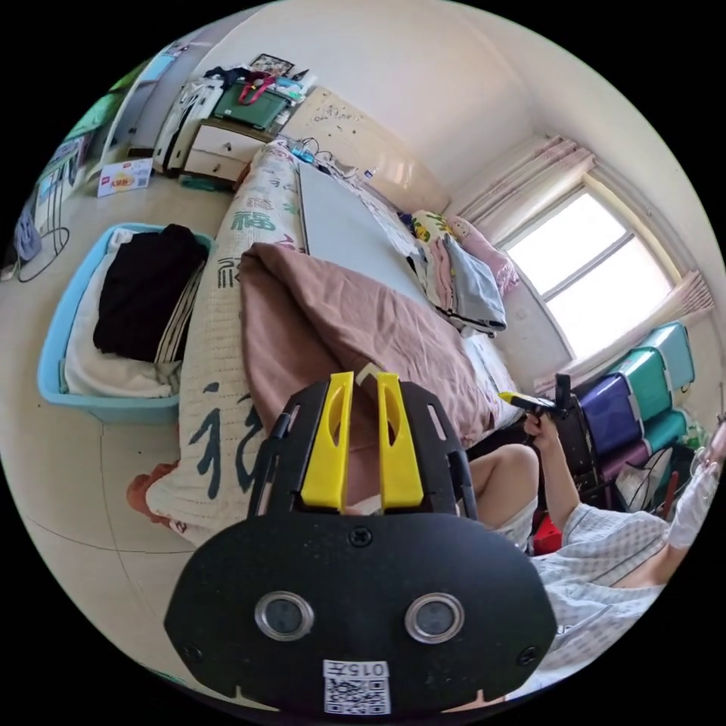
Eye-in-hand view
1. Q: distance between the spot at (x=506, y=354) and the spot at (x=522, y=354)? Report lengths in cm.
15.2 centimeters
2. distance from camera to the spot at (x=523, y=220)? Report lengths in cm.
150.7 centimeters
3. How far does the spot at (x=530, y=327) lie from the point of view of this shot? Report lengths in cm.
154.2 centimeters
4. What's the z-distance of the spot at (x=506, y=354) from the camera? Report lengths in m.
1.698 meters
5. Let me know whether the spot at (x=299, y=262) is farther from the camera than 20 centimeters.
yes
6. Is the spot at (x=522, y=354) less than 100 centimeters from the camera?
no
